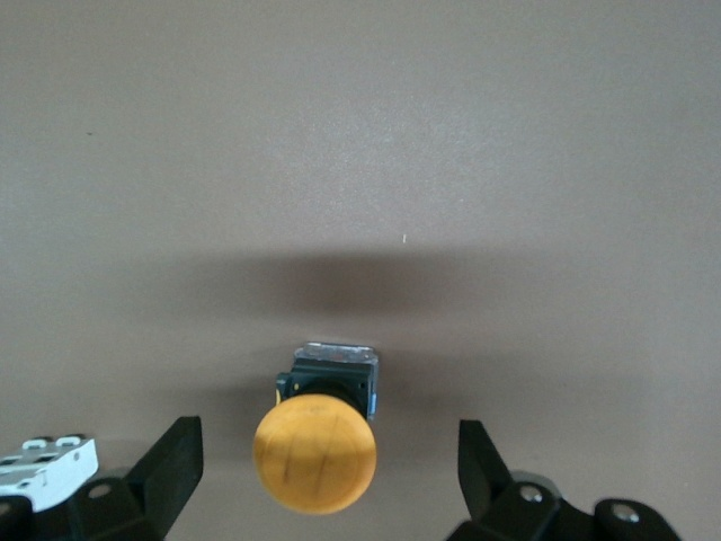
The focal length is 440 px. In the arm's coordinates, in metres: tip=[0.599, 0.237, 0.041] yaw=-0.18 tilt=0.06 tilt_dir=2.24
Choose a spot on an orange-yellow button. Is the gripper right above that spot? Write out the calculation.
Orange-yellow button: at (313, 454)
Spot straight below the gripper: (334, 431)
Error right in the picture ≈ -0.003 m
Error up in the picture ≈ 0.007 m (measured in the arm's xy plane; from this camera angle, the point appears below the landing spot)
Picture right, in the arm's axes = (cos(yaw), sin(yaw)) = (cos(-0.18), sin(-0.18)) = (0.984, -0.179)
Picture up, in the arm's axes = (-sin(yaw), cos(yaw)) = (0.179, 0.984)
Move = error right × picture right + error up × picture up = -0.003 × (0.984, -0.179) + 0.007 × (0.179, 0.984) = (-0.002, 0.007) m
Goal = tip + move = (0.599, 0.237) + (-0.002, 0.007) = (0.597, 0.244) m
Distance to move = √((-0.002)² + 0.007²) = 0.007 m
Lined up (within 0.02 m)? 0.007 < 0.02, so yes
